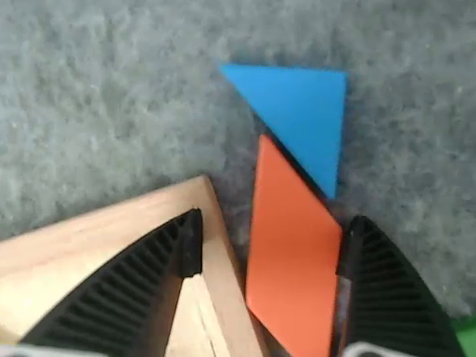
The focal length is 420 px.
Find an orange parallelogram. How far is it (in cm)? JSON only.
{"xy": [293, 258], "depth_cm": 12.3}
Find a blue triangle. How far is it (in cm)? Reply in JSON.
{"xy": [294, 112], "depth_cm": 11.3}
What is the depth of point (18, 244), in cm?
13.6
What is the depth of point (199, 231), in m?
0.12
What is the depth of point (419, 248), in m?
0.12
